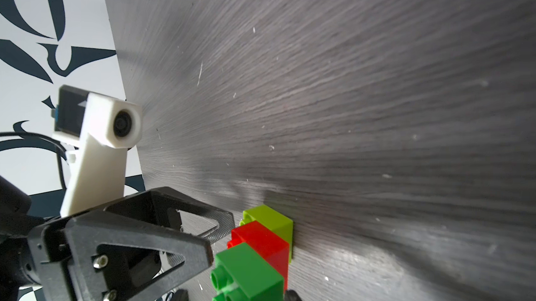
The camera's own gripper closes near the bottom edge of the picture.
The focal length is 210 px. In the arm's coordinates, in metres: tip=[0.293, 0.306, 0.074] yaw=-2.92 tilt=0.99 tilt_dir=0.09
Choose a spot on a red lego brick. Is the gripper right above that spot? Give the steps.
Red lego brick: at (268, 245)
Going straight down, the gripper lands at: (241, 299)
Gap right in the image ≈ -0.013 m (measured in the arm's xy plane; from this camera angle, the point appears right of the landing spot)
Gap up in the image ≈ 0.009 m
Image right, in the arm's axes = (cos(yaw), sin(yaw)) = (cos(-2.92), sin(-2.92)) = (-0.976, -0.220)
Image up, in the arm's axes = (-sin(yaw), cos(yaw)) = (0.220, -0.976)
Move = gap right * image right + gap up * image up = -0.013 * (-0.976, -0.220) + 0.009 * (0.220, -0.976) = (0.015, -0.006) m
New position = tip + move = (0.293, 0.306) + (0.015, -0.006) = (0.308, 0.300) m
Distance to move = sqrt(0.015^2 + (-0.006)^2) = 0.016 m
Lined up (within 0.02 m)? 0.016 < 0.02, so yes
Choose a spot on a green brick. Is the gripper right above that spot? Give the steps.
Green brick: at (247, 283)
Going straight down, the gripper lands at: (241, 299)
Gap right in the image ≈ 0.002 m
Gap up in the image ≈ 0.011 m
Image right, in the arm's axes = (cos(yaw), sin(yaw)) = (cos(-2.92), sin(-2.92)) = (-0.976, -0.220)
Image up, in the arm's axes = (-sin(yaw), cos(yaw)) = (0.220, -0.976)
Move = gap right * image right + gap up * image up = 0.002 * (-0.976, -0.220) + 0.011 * (0.220, -0.976) = (0.000, -0.011) m
New position = tip + move = (0.293, 0.306) + (0.000, -0.011) = (0.293, 0.295) m
Distance to move = sqrt(0.000^2 + (-0.011)^2) = 0.011 m
Lined up (within 0.02 m)? 0.011 < 0.02, so yes
